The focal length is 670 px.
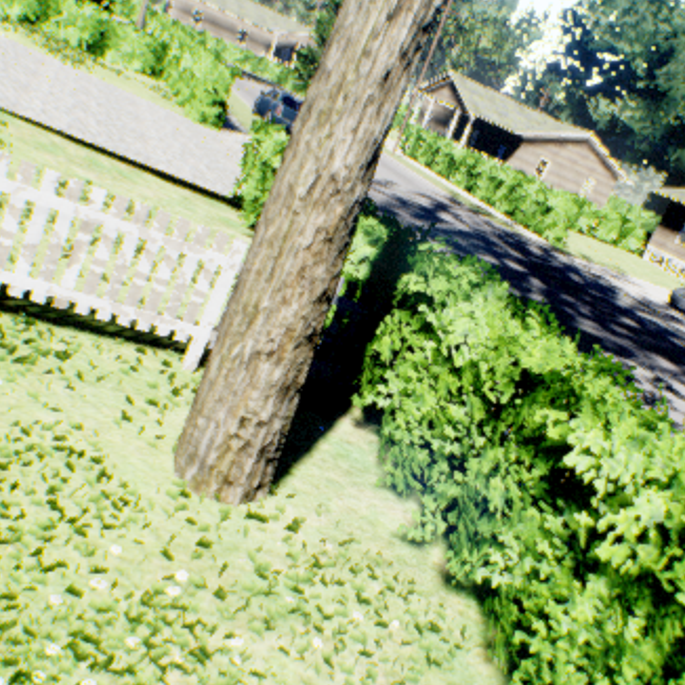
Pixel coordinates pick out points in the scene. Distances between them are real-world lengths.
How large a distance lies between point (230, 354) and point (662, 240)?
45.2 metres

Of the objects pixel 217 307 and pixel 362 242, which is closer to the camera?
pixel 217 307

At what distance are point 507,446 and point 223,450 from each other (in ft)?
7.26

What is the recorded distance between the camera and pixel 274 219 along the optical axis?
191 inches

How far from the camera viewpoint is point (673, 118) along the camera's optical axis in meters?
74.5

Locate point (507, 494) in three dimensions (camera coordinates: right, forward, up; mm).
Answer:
(1212, 4744, -1108)

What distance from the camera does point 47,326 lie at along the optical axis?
23.0 feet

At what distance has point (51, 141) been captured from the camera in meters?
13.2

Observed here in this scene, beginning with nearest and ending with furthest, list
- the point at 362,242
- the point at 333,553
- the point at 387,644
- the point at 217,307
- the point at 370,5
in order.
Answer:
the point at 370,5 < the point at 387,644 < the point at 333,553 < the point at 217,307 < the point at 362,242

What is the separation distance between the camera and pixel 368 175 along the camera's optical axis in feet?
15.6

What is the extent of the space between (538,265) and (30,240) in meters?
19.9

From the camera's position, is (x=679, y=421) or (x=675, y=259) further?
(x=675, y=259)

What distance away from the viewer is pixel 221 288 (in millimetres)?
7002

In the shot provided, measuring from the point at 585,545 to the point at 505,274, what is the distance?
52.7 ft

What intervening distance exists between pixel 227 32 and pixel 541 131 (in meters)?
42.3

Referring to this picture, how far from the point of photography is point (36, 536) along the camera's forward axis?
4430mm

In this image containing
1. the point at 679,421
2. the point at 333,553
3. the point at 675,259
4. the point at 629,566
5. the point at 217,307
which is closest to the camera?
the point at 629,566

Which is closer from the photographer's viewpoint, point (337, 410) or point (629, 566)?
point (629, 566)

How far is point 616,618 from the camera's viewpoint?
3.78m

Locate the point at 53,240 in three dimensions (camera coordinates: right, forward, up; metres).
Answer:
(-2.57, 6.47, 0.91)

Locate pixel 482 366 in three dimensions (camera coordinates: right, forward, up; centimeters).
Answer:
(116, 539, -20)

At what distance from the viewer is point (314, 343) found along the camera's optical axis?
520 cm

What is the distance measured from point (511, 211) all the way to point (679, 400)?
22957mm
